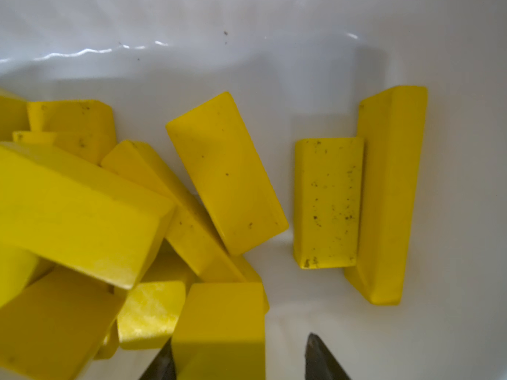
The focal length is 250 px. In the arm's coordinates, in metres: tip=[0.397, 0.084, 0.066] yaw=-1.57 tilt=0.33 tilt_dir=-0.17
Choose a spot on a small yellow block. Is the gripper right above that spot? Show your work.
Small yellow block: at (219, 343)
Where the gripper would land: (246, 349)
Error right in the picture: about -0.009 m
Error up in the picture: about 0.014 m
Picture right, in the arm's axes = (cos(yaw), sin(yaw)) = (cos(-1.57), sin(-1.57)) = (0.001, -1.000)
Picture up, in the arm's axes = (-sin(yaw), cos(yaw)) = (1.000, 0.001)
Move = error right * picture right + error up * picture up = -0.009 * (0.001, -1.000) + 0.014 * (1.000, 0.001) = (0.014, 0.009) m
Goal = tip + move = (0.397, 0.084) + (0.014, 0.009) = (0.411, 0.093) m
Distance to move = sqrt(0.014^2 + 0.009^2) = 0.017 m
Lined up (within 0.02 m)? 0.017 < 0.02, so yes
